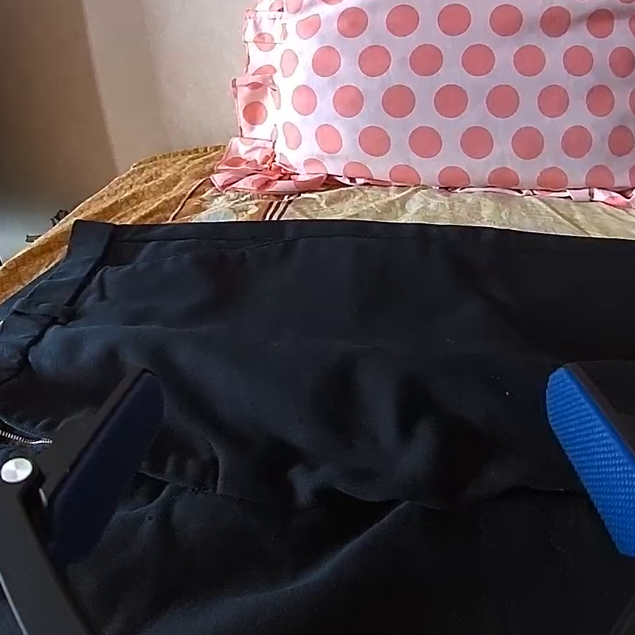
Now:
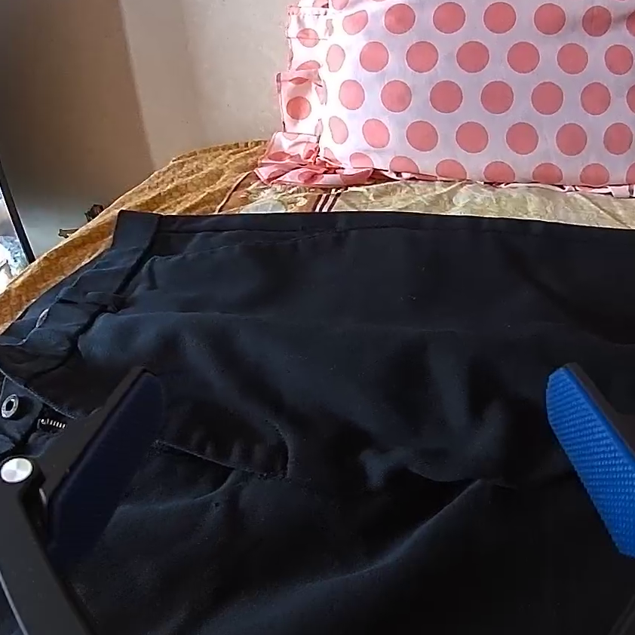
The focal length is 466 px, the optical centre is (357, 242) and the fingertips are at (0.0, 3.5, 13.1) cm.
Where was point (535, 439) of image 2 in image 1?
[465, 459]
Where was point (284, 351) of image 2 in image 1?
[224, 365]
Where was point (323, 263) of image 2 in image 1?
[270, 273]
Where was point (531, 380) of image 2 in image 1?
[468, 396]
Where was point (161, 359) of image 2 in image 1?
[104, 372]
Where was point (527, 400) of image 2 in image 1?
[460, 418]
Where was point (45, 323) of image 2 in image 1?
out of view
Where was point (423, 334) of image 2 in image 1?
[355, 350]
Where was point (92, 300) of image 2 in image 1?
[44, 312]
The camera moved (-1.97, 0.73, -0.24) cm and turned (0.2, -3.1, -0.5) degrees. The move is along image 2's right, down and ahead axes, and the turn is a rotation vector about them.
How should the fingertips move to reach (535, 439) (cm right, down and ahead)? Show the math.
In image 1: (465, 459)
Lens distortion: too large to triangulate
Depth ≈ 16.3 cm
Right of the camera ≈ 7.0 cm
Down from the camera ≈ 7.8 cm
From the fingertips = (right, down, depth) - fingertips = (7.0, 7.8, 16.3) - (0.0, 3.5, 13.1) = (7.0, 4.3, 3.2) cm
Between the fingers? no
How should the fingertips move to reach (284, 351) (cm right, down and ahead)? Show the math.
In image 1: (224, 365)
Lens distortion: too large to triangulate
Depth ≈ 20.9 cm
Right of the camera ≈ -3.4 cm
Down from the camera ≈ 5.0 cm
From the fingertips = (right, down, depth) - fingertips = (-3.4, 5.0, 20.9) - (0.0, 3.5, 13.1) = (-3.4, 1.5, 7.8) cm
Between the fingers? no
